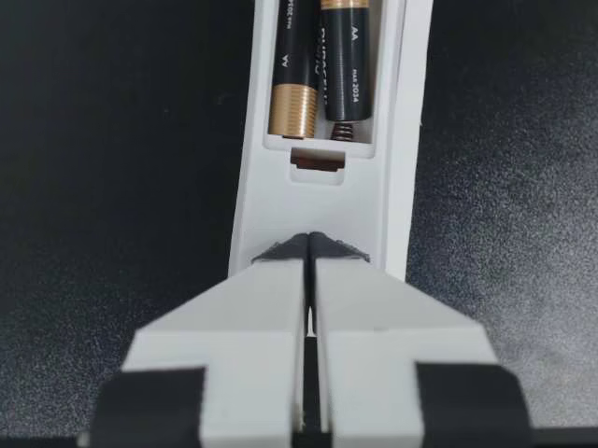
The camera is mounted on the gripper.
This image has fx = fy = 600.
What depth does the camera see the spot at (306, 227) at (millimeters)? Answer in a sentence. From where the picture was taken, the spot at (306, 227) is about 169 mm away.
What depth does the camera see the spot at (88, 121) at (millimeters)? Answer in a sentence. From where the picture was taken, the spot at (88, 121) is about 197 mm away.
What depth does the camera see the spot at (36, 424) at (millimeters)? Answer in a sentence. From where the picture was taken, the spot at (36, 424) is about 194 mm away.
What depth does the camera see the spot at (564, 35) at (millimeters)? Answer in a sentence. From where the picture was taken, the spot at (564, 35) is about 203 mm away.
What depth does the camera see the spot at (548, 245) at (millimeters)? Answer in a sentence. From where the picture was taken, the spot at (548, 245) is about 201 mm away.
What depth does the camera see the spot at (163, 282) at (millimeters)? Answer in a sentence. From where the picture was taken, the spot at (163, 282) is about 197 mm away.
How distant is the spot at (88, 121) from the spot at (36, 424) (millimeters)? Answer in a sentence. The direct distance between the spot at (36, 424) and the spot at (88, 121) works out to 101 mm.
